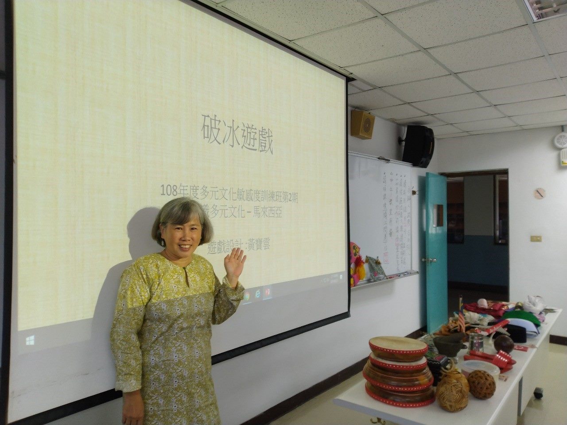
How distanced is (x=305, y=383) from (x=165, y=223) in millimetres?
2120

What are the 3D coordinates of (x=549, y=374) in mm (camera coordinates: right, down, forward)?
(2455, 1492, 3688)

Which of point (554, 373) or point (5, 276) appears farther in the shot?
point (554, 373)

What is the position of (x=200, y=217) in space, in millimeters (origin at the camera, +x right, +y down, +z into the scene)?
(-339, 21, 1632)

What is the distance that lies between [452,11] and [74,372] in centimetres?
239

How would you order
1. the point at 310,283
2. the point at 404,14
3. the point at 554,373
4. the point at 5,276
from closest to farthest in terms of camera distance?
1. the point at 5,276
2. the point at 404,14
3. the point at 310,283
4. the point at 554,373

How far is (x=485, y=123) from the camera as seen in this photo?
4.53 metres

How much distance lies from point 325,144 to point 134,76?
1.43 m

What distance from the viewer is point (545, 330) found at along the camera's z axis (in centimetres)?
277

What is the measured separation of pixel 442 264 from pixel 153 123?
4.51 m

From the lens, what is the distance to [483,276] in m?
7.41

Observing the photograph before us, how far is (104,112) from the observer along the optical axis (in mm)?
1560

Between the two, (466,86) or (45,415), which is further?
(466,86)

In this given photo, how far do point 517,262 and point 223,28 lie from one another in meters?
4.58

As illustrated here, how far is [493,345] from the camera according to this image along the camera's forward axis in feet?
7.53

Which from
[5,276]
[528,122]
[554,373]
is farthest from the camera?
[528,122]

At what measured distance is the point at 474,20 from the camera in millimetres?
2156

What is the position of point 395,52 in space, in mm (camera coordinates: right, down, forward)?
(727, -1041, 2602)

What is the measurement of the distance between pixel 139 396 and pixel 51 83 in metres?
1.15

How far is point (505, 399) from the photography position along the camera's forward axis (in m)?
1.68

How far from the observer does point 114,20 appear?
5.24 ft

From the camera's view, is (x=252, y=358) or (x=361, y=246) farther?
(x=361, y=246)

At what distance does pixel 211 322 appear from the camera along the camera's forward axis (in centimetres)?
172
